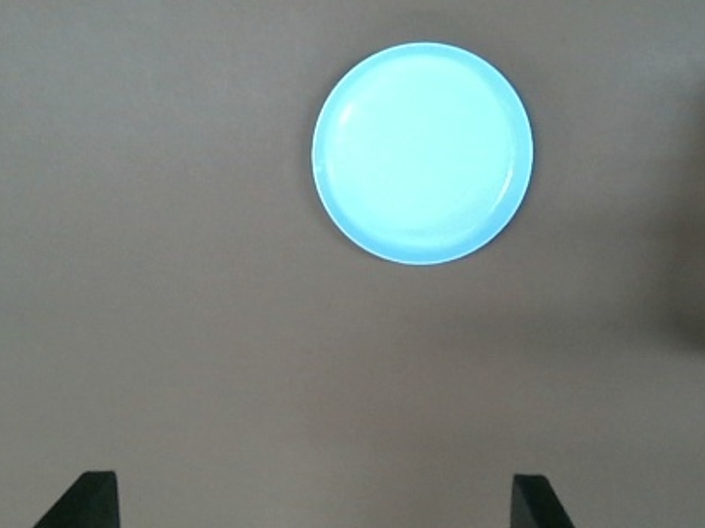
Prompt: What depth would a depth sensor at the camera report for the light blue plate located at (x=422, y=141) in centimetres? Round it. Spell it out.
Response: fifty-seven centimetres

Prompt: Teleop here, how wide is the light blue plate located at (x=422, y=141) so I can set the jaws in centimetres? Round it. Spell it out.
Response: eighteen centimetres

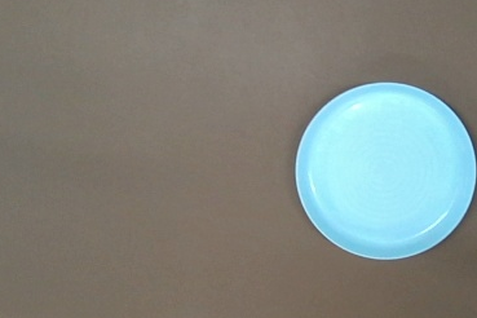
Prompt: What depth would a depth sensor at the camera report for the light blue plate located at (x=385, y=164) in centimetres? Round it. Spell it out.
Response: fifty-three centimetres

